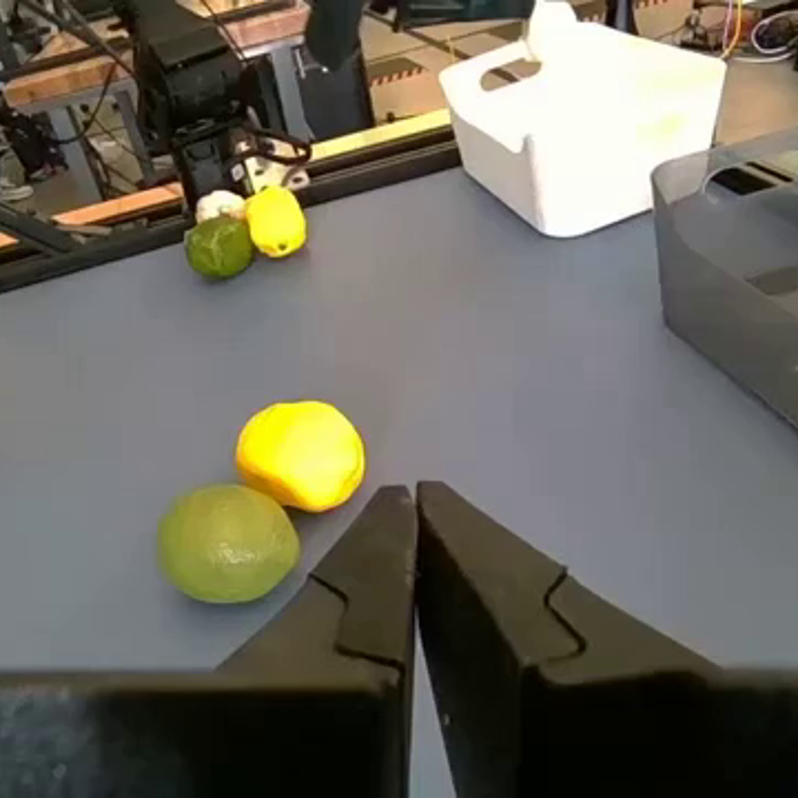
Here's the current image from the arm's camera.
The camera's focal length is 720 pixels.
In camera terms, the target is the lemon seen at (298, 444): what left/right, up/down and forward/back move should the white basket seen at (568, 134) make to get there? In cm, please. Positive means right and down and forward.
[-17, 19, -14]
Does the white basket seen at (568, 134) appear to the left or to the right of the green lime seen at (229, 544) in the frame?
right
Does a forward move of 20 centimetres leave the gripper's fingertips short of the green lime?
Nope.
To place the white basket seen at (568, 134) at the green lime, would a person move it down or up in the picture?
down
